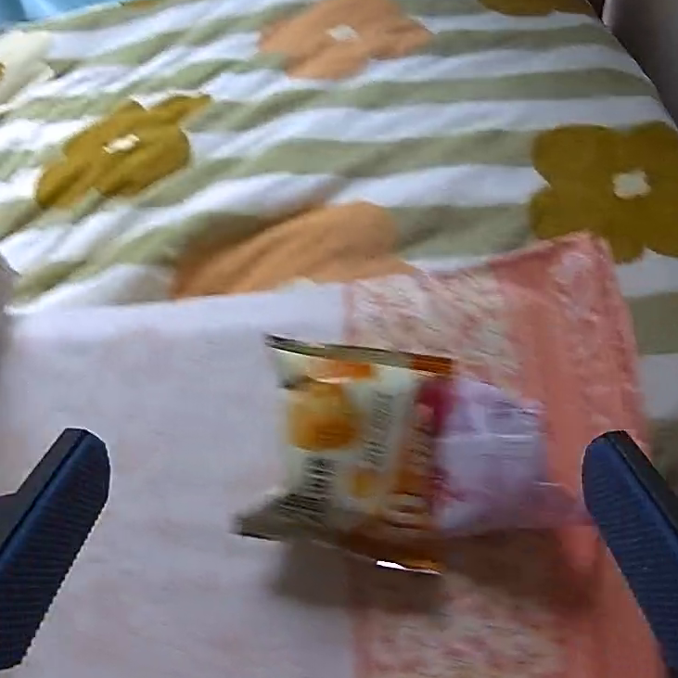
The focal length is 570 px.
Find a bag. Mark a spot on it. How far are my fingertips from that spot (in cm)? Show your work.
Where the fingertips would meet: pixel (346, 432), depth: about 12.9 cm
Bag: pixel (354, 460), depth: about 26.7 cm
Ahead = object depth - fingertip depth = 26.7 - 12.9 = 13.8 cm
Right of the fingertips: about 0.5 cm
Down from the fingertips: about 5.4 cm
Total distance = sqrt(ahead^2 + right^2 + down^2) = sqrt(13.8^2 + 0.5^2 + 5.4^2) = 14.8 cm
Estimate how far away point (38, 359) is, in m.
0.369
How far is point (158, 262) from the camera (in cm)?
62.0
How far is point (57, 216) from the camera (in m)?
0.714
